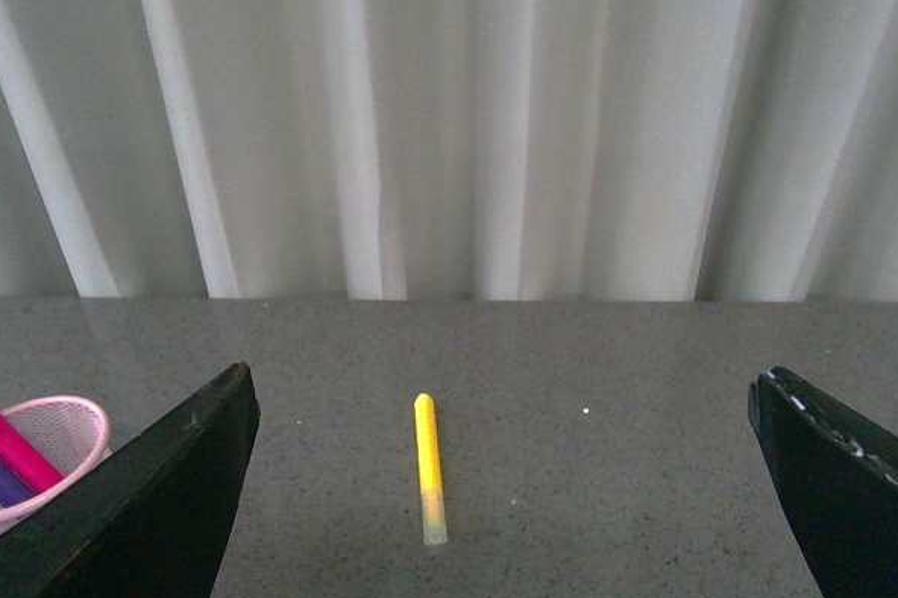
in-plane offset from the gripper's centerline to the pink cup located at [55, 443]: left 26.5cm / down 23.9cm
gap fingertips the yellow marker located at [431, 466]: 37.0cm
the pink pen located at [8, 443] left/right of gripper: left
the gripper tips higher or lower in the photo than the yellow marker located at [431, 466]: higher
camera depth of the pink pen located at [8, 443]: 35.8cm
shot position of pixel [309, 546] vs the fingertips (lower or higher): lower
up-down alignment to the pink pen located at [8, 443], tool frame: down 21.1cm
